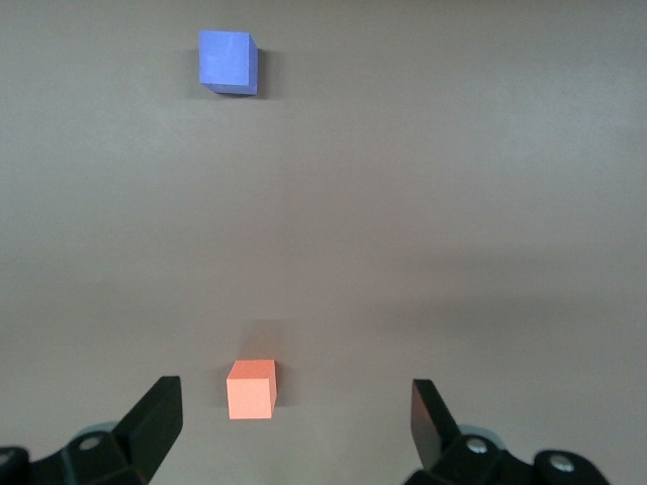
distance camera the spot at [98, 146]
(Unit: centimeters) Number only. 54.0
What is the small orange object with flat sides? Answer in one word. Block
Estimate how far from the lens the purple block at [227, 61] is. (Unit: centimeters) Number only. 46.3
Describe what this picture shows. Two black gripper fingers reach in from the bottom corners over a plain grey surface with a blue block and an orange block on it.
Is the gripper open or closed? The gripper is open.
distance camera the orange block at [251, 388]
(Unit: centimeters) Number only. 55.1
